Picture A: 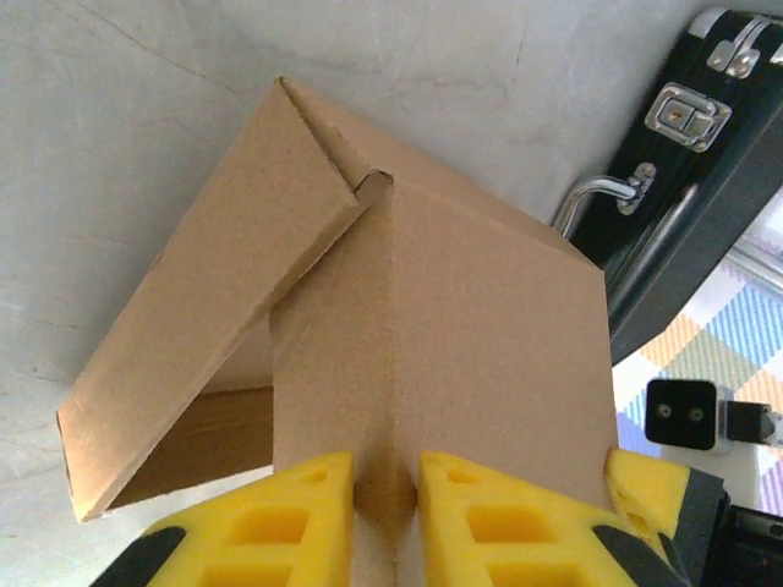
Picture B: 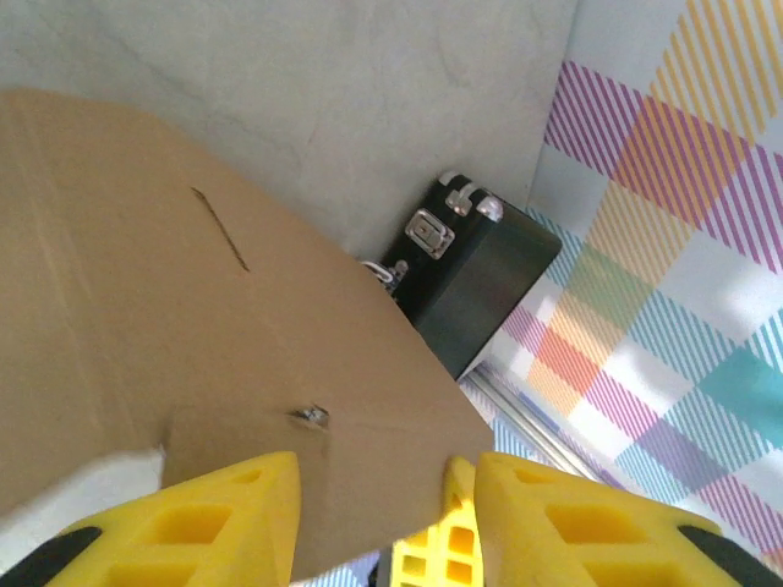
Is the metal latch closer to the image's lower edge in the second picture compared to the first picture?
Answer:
Yes
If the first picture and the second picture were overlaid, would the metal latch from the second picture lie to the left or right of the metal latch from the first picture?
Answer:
Left
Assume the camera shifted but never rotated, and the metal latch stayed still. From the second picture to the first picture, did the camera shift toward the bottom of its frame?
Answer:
Yes
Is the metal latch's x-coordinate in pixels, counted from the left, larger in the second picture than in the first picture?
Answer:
No
